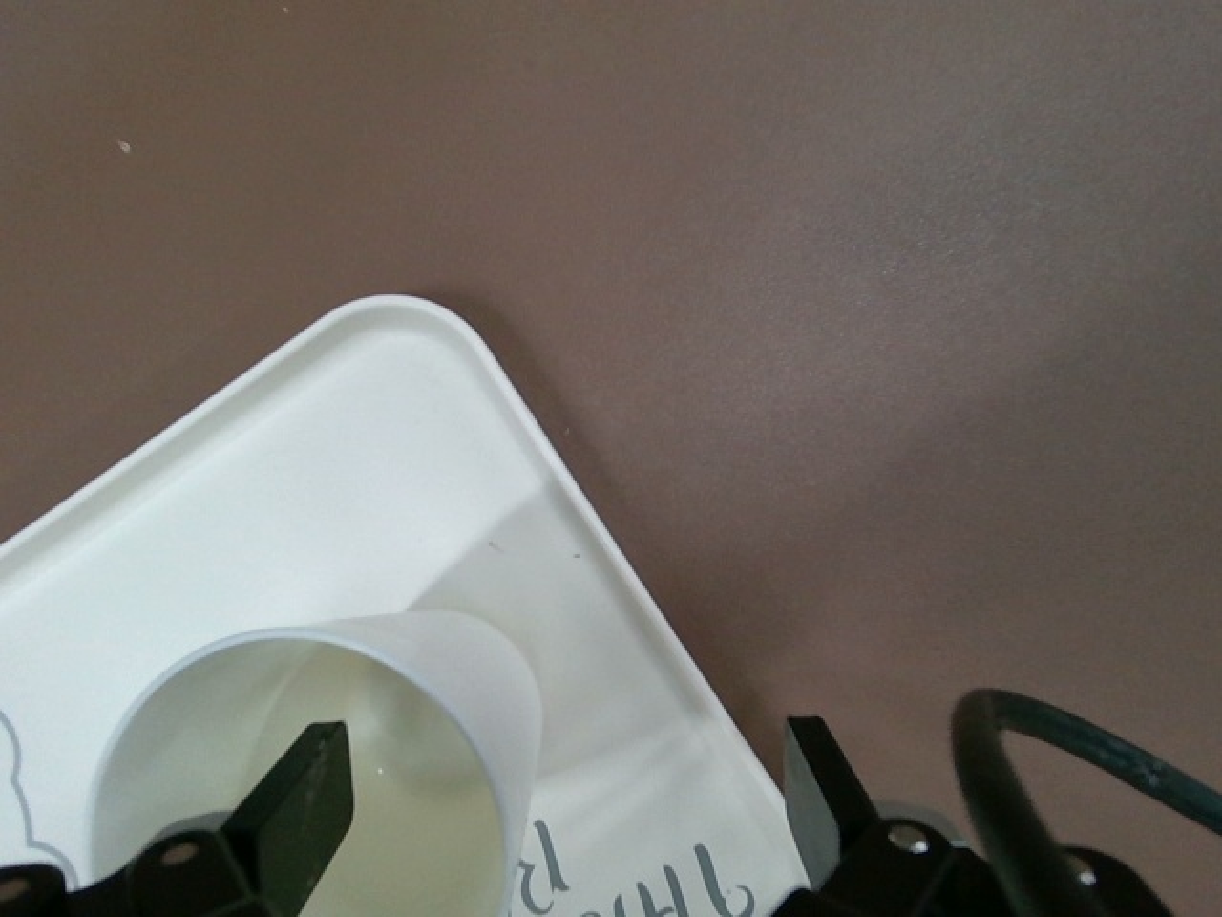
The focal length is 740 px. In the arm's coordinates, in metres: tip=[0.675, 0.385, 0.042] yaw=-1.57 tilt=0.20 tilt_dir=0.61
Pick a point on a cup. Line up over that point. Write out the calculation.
Cup: pixel (449, 669)
Spot straight below the gripper: (592, 685)
Error right in the picture ≈ -0.024 m
Error up in the picture ≈ 0.015 m
Picture right, in the arm's axes = (cos(yaw), sin(yaw)) = (cos(-1.57), sin(-1.57)) = (0.001, -1.000)
Picture up, in the arm's axes = (-sin(yaw), cos(yaw)) = (1.000, 0.001)
Move = error right × picture right + error up × picture up = -0.024 × (0.001, -1.000) + 0.015 × (1.000, 0.001) = (0.015, 0.024) m
New position = tip + move = (0.675, 0.385) + (0.015, 0.024) = (0.690, 0.409) m
Distance to move = √(0.015² + 0.024²) = 0.028 m
Lined up before moving (within 0.02 m)? 0.028 ≥ 0.02, so no
